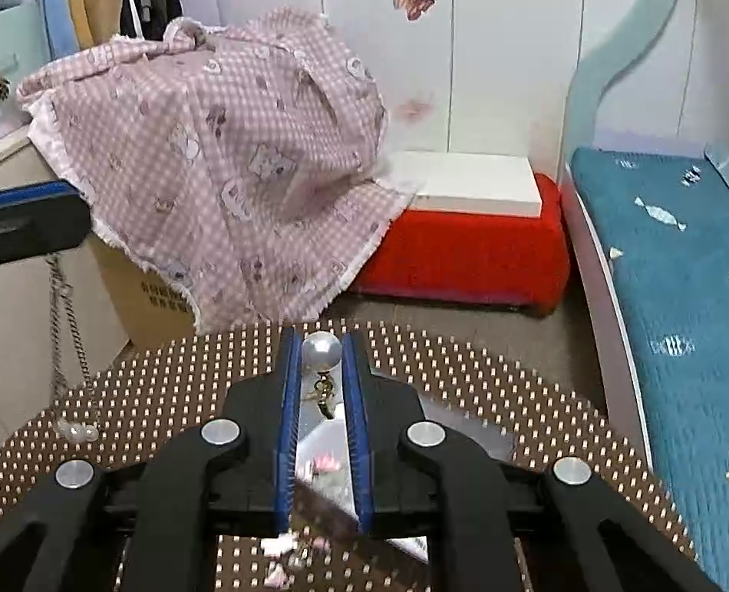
Of the surface at (680, 369) and the surface at (5, 531), the camera is closer to the surface at (5, 531).
Relative to the camera, the surface at (375, 419) sits at a depth of 92 millimeters.
Between the surface at (249, 100) and the surface at (315, 457), the one that comes first in depth is the surface at (315, 457).
A string stretched from the surface at (249, 100) to the surface at (591, 143) would measure 1077 millimeters.
The surface at (572, 12) has a depth from the camera of 1106 millimeters.
Taking depth into account, the surface at (572, 12) and the surface at (375, 419) are 1448 millimeters apart.
The surface at (680, 369) and the surface at (315, 457) are 698 millimeters apart.
